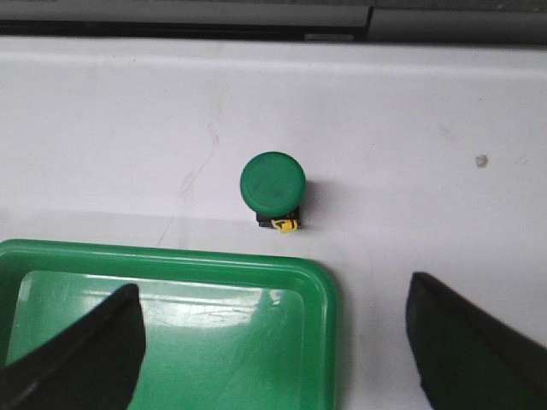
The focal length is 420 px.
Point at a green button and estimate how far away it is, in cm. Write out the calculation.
Location: (272, 184)
Edge pixels: (240, 184), (305, 184)
Apparent span = 305 - 240 = 65 px
True span ~ 3.7 cm
Depth = focal length * true span / apparent span = 420 * 3.7 / 65 = 23.9 cm
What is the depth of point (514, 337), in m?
0.08
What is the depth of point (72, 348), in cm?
8.1
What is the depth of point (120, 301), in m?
0.10
